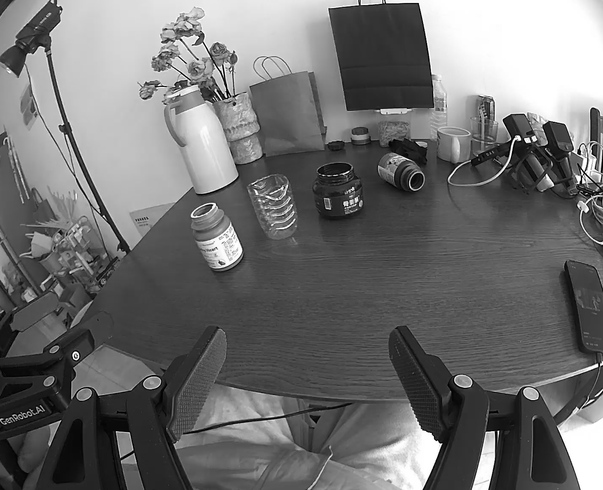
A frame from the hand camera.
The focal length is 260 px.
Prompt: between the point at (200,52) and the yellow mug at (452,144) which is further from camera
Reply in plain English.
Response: Comparing the yellow mug at (452,144) and the point at (200,52), the more distant object is the point at (200,52).

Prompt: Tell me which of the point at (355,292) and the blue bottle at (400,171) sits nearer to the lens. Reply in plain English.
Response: Of the point at (355,292) and the blue bottle at (400,171), nearest the camera position is the point at (355,292).

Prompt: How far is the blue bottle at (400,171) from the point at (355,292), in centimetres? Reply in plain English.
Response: The Euclidean distance from the blue bottle at (400,171) to the point at (355,292) measures 27.5 cm.

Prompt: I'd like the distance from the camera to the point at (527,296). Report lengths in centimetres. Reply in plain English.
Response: From the look of it, the point at (527,296) is 23.6 cm from the camera.

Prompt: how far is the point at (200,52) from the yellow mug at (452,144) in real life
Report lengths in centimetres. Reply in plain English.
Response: As the crow flies, the yellow mug at (452,144) to the point at (200,52) is 88.5 cm.

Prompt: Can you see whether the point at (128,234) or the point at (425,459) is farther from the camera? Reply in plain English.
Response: Ranking the point at (128,234) and the point at (425,459) by depth, the farther comes out as the point at (128,234).

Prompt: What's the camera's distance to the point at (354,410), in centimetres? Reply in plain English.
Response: In this image, the depth of the point at (354,410) is roughly 33.7 cm.

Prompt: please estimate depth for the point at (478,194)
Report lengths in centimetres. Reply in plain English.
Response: The camera sees the point at (478,194) at a depth of 43.5 cm.

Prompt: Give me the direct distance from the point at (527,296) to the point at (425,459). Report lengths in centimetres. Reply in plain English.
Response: distance from the point at (527,296) to the point at (425,459) is roughly 24.6 cm

